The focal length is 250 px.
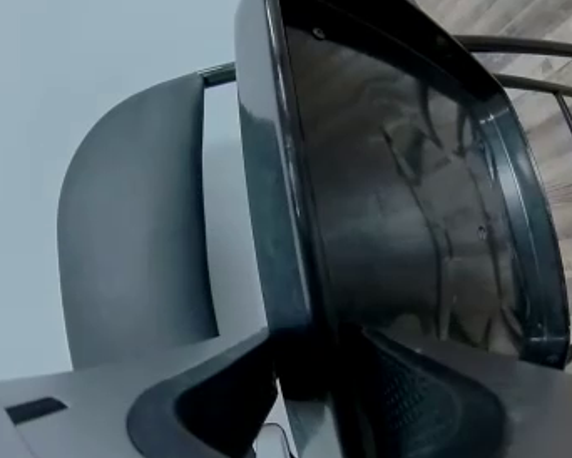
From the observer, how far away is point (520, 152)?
0.221m

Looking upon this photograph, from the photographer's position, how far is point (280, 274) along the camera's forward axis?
0.327 feet

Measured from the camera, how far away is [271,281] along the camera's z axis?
0.337 ft

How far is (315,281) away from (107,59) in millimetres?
584

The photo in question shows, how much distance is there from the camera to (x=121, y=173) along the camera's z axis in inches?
12.67

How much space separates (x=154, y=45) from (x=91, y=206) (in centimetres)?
34.0

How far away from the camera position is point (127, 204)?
1.042 feet

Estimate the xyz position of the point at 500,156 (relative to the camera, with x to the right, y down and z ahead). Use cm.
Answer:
(25.5, -8.3, 22.9)

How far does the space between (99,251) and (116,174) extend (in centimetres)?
10.9

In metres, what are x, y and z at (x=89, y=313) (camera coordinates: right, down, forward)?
(-0.280, 0.123, 0.312)

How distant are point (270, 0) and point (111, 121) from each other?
35.5cm

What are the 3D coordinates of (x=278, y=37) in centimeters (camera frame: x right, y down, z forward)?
(-0.5, -8.6, 9.5)

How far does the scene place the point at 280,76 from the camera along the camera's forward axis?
95mm

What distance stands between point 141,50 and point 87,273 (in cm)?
41.7

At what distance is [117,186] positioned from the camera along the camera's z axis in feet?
1.052

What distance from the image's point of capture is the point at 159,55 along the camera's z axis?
406mm

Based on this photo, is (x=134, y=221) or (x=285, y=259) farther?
(x=134, y=221)

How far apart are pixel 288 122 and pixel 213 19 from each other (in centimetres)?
57.0

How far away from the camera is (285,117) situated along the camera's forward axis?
0.094m
